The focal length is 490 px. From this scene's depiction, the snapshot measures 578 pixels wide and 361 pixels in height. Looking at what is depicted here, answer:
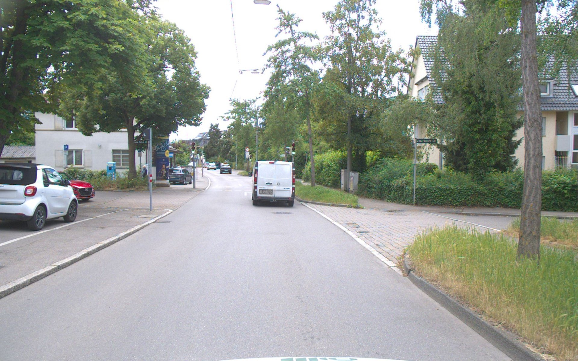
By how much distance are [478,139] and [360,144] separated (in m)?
10.1

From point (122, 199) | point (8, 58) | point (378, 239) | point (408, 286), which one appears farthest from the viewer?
point (122, 199)

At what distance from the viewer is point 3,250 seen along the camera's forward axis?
922cm

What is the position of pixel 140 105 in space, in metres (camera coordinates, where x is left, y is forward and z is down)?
(9.98, 31.64, -4.48)

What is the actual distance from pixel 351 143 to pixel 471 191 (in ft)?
36.3

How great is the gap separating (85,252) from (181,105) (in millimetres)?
23841

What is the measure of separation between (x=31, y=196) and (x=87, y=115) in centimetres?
2390

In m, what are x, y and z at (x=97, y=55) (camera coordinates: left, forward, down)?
(6.51, 16.13, -3.86)

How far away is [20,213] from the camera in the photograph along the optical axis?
11049 mm

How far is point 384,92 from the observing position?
3221 cm

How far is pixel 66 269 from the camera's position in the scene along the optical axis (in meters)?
7.91

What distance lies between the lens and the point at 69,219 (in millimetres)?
13539

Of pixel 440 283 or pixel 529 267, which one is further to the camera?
pixel 440 283

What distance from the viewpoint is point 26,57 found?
17779 mm

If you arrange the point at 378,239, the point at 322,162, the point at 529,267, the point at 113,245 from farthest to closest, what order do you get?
1. the point at 322,162
2. the point at 378,239
3. the point at 113,245
4. the point at 529,267

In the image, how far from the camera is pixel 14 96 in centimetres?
1840

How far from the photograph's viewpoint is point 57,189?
41.2 feet

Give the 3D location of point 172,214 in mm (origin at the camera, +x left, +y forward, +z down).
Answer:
(4361, 17419, 1256)

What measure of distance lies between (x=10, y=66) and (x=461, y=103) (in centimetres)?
2053

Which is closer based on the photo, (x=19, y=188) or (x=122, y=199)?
(x=19, y=188)

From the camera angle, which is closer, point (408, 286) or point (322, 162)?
point (408, 286)

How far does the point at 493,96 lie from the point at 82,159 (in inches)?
1382

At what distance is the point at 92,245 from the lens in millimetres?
9902
